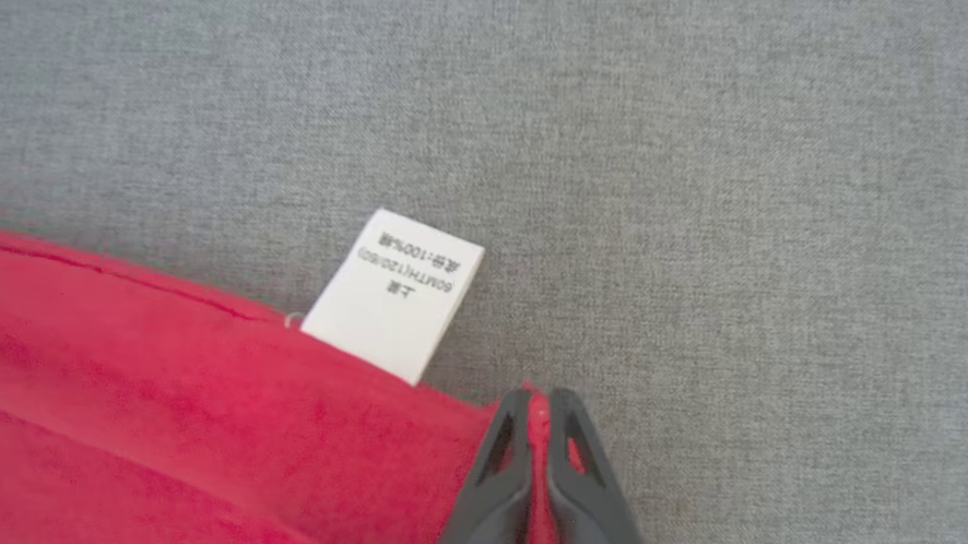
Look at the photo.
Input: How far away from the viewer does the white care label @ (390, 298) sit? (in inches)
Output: ~4.4 in
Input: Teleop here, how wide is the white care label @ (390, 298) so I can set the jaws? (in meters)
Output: ~0.026 m
